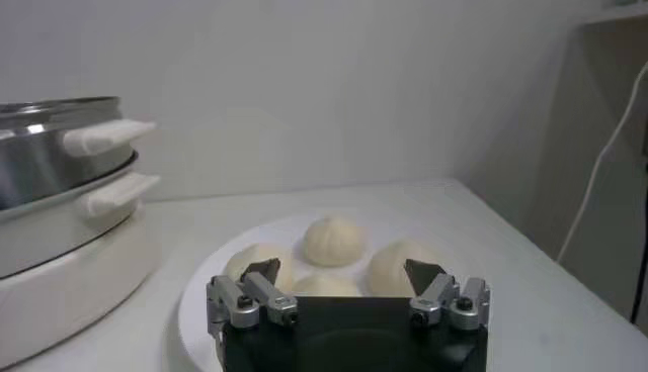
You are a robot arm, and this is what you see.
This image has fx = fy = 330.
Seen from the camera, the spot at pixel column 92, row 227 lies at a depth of 35.0 centimeters.
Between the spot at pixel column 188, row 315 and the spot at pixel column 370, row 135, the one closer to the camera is the spot at pixel column 188, row 315.
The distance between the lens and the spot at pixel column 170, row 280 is 43.1 centimeters.
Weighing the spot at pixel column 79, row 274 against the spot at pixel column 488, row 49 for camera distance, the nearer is the spot at pixel column 79, row 274.
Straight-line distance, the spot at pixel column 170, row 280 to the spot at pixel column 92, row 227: 12.2 centimeters.
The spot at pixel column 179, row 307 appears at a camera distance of 34.7 centimeters.
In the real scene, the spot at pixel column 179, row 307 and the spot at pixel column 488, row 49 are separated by 64.2 centimeters, point to point.
